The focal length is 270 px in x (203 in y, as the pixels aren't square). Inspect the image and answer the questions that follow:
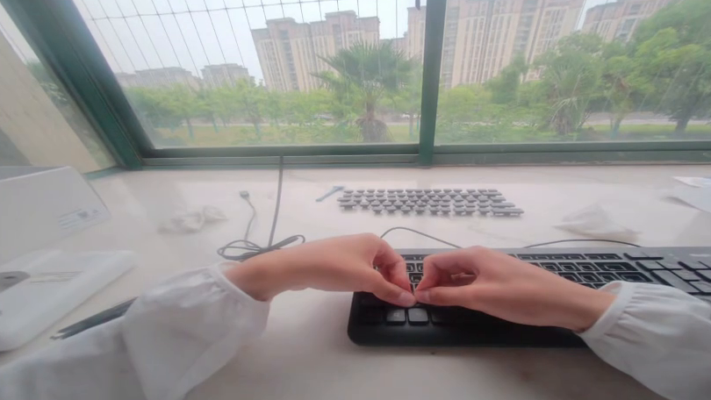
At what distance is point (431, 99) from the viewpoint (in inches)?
26.90

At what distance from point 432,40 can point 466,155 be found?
347 mm

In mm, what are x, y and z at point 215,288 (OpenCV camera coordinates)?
(-91, 76, 177)

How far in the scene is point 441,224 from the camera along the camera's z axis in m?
0.421

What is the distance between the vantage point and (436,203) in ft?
1.636

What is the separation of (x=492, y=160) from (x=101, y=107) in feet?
3.678

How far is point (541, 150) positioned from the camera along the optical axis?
0.748 metres

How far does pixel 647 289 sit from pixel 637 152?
86.1 cm

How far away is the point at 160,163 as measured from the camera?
102.7 cm

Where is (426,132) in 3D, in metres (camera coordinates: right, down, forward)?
(0.187, -0.233, 0.731)

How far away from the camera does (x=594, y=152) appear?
0.735m

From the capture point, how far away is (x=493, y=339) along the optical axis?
0.626 ft

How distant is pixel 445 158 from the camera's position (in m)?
0.762

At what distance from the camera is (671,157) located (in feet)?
2.321

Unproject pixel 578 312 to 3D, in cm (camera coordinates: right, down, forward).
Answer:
(14.2, 9.4, 15.2)
